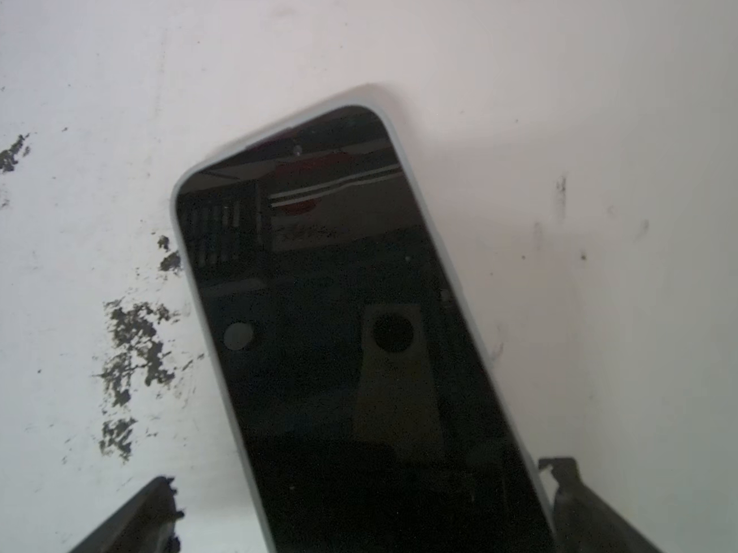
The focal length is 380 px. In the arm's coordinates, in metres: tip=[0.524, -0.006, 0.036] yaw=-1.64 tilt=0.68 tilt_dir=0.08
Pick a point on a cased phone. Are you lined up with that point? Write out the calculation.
Cased phone: at (353, 355)
Spot straight below the gripper: (367, 477)
Error right in the image ≈ -0.004 m
Error up in the image ≈ 0.032 m
Image right, in the arm's axes = (cos(yaw), sin(yaw)) = (cos(-1.64), sin(-1.64)) = (-0.069, -0.998)
Image up, in the arm's axes = (-sin(yaw), cos(yaw)) = (0.998, -0.069)
Move = error right · image right + error up · image up = -0.004 · (-0.069, -0.998) + 0.032 · (0.998, -0.069) = (0.032, 0.002) m
Target = tip + move = (0.524, -0.006) + (0.032, 0.002) = (0.556, -0.004) m
Length of the move = √(0.032² + 0.002²) = 0.032 m
Lined up (within 0.02 m)? 0.032 ≥ 0.02, so no
